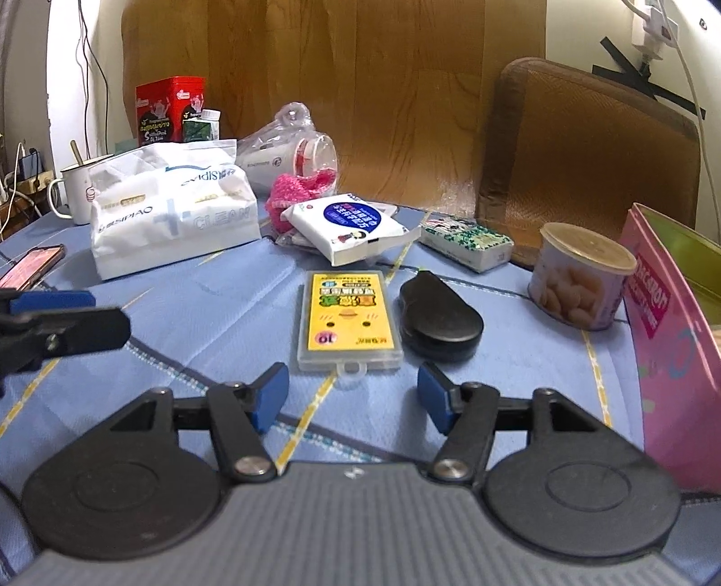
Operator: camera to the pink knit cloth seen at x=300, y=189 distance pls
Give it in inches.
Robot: Along the camera's viewing axis, the pink knit cloth seen at x=300, y=189 is 12.2 inches out.
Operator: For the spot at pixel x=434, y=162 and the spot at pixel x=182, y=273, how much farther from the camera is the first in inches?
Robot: The camera's distance to the spot at pixel x=434, y=162 is greater than its distance to the spot at pixel x=182, y=273 by 7.9 inches.
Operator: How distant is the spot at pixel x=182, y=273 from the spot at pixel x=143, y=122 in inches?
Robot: The spot at pixel x=143, y=122 and the spot at pixel x=182, y=273 sit about 13.7 inches from each other.
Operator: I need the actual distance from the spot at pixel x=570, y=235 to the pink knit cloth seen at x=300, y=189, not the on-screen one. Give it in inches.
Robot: The actual distance between the spot at pixel x=570, y=235 and the pink knit cloth seen at x=300, y=189 is close to 9.7 inches.
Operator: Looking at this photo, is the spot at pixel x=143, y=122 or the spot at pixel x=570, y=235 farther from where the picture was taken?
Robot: Of the spot at pixel x=143, y=122 and the spot at pixel x=570, y=235, the more distant from the viewpoint is the spot at pixel x=143, y=122.
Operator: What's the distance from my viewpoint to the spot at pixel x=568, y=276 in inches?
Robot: In camera coordinates, the spot at pixel x=568, y=276 has a depth of 8.2 inches.
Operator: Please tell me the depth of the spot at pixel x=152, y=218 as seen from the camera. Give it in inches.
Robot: The picture puts the spot at pixel x=152, y=218 at a depth of 9.8 inches.
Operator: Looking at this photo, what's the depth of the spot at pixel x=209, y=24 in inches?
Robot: Measured from the camera, the spot at pixel x=209, y=24 is 16.5 inches away.
